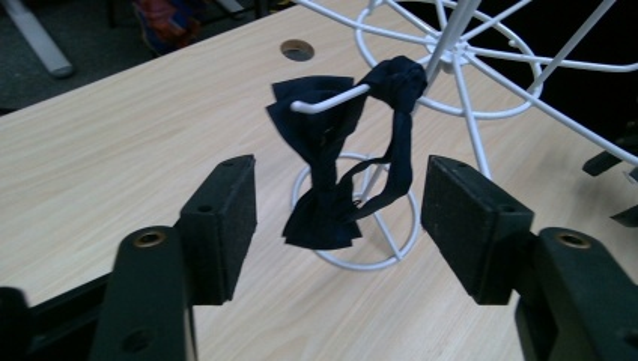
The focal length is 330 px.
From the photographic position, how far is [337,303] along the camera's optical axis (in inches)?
11.53

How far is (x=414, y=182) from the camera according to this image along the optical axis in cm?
38.0

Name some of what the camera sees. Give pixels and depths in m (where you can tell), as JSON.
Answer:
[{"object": "dark bow tie", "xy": [324, 161]}, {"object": "white wire rack", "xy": [459, 51]}, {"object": "light wood table", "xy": [113, 142], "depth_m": 0.338}]

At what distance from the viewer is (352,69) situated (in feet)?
1.547

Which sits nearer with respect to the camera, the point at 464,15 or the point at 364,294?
the point at 464,15

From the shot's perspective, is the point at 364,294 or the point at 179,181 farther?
the point at 179,181

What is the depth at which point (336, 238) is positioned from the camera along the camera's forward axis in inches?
7.97

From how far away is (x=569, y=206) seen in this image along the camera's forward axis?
0.408 meters

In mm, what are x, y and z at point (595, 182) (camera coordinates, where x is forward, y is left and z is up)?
(440, -375, -3)

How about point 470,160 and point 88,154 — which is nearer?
point 88,154

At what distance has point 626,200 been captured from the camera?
1.417ft

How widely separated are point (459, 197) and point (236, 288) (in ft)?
0.795

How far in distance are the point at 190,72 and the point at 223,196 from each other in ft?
1.260

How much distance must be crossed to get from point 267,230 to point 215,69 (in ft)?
0.767

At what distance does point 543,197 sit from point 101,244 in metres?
0.490

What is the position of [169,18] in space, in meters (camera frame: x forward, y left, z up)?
(0.918, 0.425, 0.459)

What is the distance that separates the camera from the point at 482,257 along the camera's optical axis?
0.257ft

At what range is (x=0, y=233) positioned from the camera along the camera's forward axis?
273 millimetres
